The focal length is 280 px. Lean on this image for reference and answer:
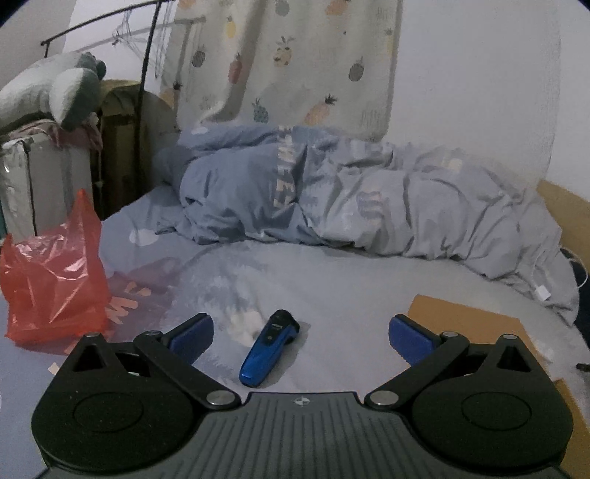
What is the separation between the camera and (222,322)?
1.377ft

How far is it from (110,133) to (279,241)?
890 millimetres

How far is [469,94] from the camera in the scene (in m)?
0.955

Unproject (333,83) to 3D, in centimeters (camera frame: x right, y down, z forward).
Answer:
(12.7, -72.7, 101.6)

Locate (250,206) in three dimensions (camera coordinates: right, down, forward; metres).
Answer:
(-0.133, -0.114, 0.664)

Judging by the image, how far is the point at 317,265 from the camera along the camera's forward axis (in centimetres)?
63.0

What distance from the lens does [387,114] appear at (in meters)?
1.054

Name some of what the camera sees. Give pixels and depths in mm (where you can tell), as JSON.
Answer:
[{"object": "crumpled blue-grey duvet", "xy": [350, 195], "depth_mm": 733}, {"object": "red plastic bag", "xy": [52, 280]}, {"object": "blue electric shaver", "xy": [268, 353], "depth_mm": 355}, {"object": "white charger", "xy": [542, 294]}]

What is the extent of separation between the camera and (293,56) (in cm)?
97.5

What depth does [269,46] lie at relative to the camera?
957 mm

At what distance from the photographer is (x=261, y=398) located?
0.198 feet

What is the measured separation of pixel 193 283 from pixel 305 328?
0.228 metres

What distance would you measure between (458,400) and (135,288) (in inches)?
20.75

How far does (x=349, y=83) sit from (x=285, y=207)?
2.335ft

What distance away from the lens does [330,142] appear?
1015mm

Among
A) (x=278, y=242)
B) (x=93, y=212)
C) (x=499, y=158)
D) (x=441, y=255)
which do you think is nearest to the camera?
(x=93, y=212)

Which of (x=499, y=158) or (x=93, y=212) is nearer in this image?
(x=93, y=212)

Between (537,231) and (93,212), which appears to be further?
(537,231)
